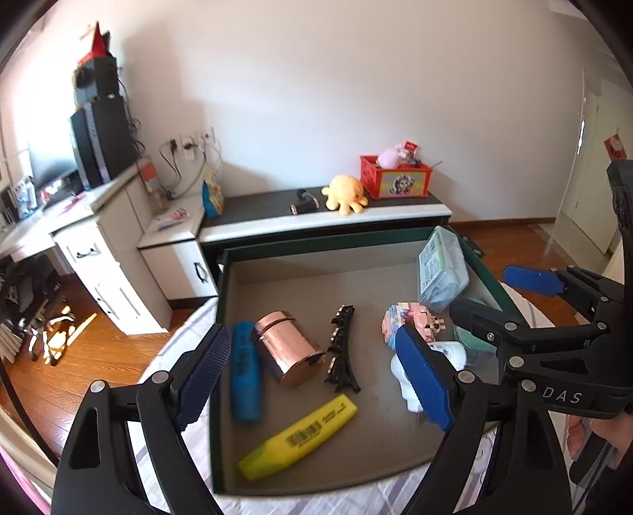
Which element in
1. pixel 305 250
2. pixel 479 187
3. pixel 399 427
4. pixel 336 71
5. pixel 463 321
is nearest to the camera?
pixel 463 321

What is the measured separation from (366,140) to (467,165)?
777 mm

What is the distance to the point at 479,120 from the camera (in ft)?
3.581

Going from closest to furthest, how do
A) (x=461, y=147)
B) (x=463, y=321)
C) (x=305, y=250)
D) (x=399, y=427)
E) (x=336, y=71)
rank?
(x=463, y=321), (x=399, y=427), (x=305, y=250), (x=336, y=71), (x=461, y=147)

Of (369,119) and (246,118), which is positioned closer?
(246,118)

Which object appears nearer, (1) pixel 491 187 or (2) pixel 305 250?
(2) pixel 305 250

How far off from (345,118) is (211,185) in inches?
28.19

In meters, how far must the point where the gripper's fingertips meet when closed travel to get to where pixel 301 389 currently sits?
0.094

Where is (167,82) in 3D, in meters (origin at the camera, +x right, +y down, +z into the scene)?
(-0.666, -0.828, 0.758)

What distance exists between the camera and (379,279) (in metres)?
0.285

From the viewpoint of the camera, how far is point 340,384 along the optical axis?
18.5 cm

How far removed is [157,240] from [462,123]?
176.1cm

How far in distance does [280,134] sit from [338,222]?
0.523m

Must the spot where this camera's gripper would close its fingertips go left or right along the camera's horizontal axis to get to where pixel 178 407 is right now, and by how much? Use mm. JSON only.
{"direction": "left", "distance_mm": 43}

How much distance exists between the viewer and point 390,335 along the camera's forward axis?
0.206m

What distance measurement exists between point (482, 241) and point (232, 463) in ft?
6.450

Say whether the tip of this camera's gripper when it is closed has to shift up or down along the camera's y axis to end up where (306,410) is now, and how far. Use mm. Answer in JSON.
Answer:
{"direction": "down", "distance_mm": 86}

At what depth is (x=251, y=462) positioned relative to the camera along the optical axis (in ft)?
0.403

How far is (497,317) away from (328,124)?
1.185 metres

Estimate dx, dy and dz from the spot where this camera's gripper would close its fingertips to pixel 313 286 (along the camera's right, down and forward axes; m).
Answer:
(0.004, -0.006, 0.148)

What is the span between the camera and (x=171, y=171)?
1.022 m

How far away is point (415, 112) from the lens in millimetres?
1056

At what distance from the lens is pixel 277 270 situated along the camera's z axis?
27.6 cm

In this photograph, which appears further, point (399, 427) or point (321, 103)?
point (321, 103)

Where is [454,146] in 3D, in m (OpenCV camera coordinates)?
(0.893, -0.709, 1.201)

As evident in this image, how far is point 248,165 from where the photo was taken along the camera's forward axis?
3.668 feet

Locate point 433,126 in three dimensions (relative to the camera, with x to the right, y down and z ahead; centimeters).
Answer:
(70.3, -76.9, 111.2)
